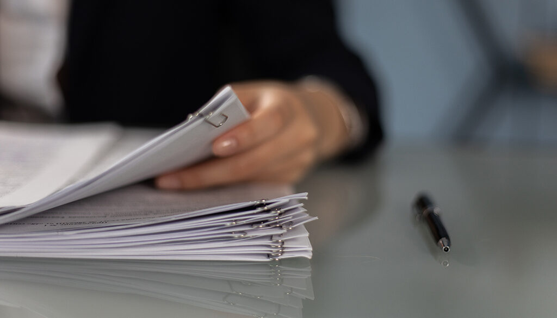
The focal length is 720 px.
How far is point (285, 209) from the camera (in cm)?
46.1
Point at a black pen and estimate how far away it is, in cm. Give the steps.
Position in the image: (433, 221)
Opposite edges: (419, 194), (449, 250)
Apparent span = √((449 - 419)² + (250 - 194)²) = 64 px
Actual span ≈ 4.6 cm
Depth = focal length × actual span / apparent span = 720 × 4.6 / 64 = 51.7 cm
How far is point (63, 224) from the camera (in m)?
0.455
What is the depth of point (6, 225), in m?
0.454
